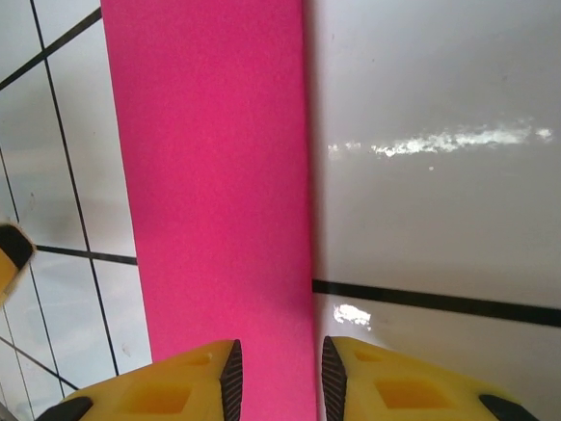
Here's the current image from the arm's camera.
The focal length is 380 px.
From this vantage point, how far off is the spot at pixel (467,249) in mm? Format: JSON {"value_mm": 80}
Depth check: which is nearer the camera, the spot at pixel (439,235) or the spot at pixel (174,105)? Format: JSON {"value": "spot at pixel (439,235)"}
The spot at pixel (126,223) is less than 310 mm from camera, true? Format: JSON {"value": true}
is the spot at pixel (23,63) nearer to camera compared to the spot at pixel (446,360)
Format: JSON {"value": false}
Work out how far the spot at pixel (496,254) is from the camera's viewpoint. Give it in mm. Format: JSON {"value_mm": 77}
